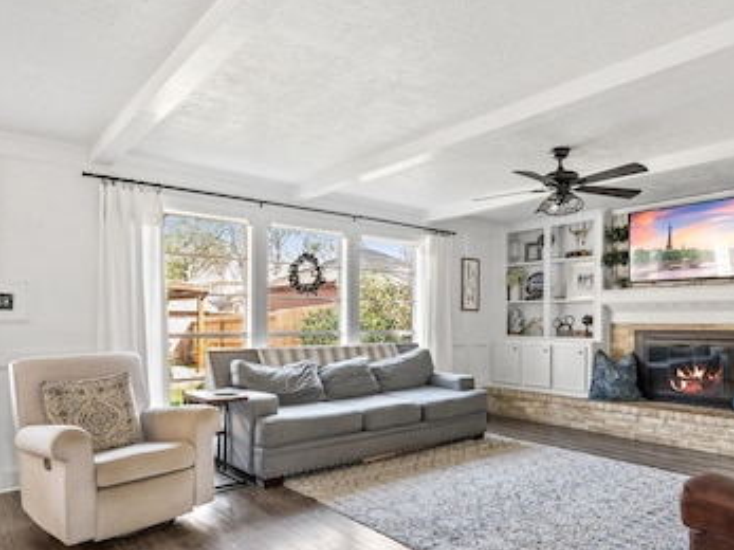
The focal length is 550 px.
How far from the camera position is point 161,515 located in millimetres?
3089

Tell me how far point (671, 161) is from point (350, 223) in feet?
10.4

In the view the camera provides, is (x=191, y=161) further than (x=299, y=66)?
Yes

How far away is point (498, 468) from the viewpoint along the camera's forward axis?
409 centimetres

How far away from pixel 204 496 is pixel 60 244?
7.38 feet

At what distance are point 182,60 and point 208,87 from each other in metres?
0.61

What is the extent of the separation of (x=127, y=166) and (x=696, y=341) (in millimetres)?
5431

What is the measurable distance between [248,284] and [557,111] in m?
3.28

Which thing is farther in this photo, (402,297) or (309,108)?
(402,297)

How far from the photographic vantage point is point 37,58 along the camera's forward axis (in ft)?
10.0

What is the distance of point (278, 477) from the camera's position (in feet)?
12.8

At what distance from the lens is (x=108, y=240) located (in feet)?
14.7

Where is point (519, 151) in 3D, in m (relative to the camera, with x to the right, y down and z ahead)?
(1.20, -0.94, 4.27)

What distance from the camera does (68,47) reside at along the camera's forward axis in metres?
2.92

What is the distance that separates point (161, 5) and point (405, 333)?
4677mm

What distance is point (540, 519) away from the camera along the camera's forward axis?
3008 millimetres

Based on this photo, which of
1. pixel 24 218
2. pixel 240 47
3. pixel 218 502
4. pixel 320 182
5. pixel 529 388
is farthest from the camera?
pixel 529 388

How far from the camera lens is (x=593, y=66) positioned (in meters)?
2.84

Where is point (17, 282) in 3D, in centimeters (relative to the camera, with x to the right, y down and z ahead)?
(-242, 8, 416)

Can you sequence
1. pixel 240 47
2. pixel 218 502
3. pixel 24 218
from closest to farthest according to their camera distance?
1. pixel 240 47
2. pixel 218 502
3. pixel 24 218

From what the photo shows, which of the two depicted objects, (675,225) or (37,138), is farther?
(675,225)

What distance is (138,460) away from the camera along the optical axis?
300cm

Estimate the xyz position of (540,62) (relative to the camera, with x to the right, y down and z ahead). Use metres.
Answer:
(0.89, -1.06, 2.83)
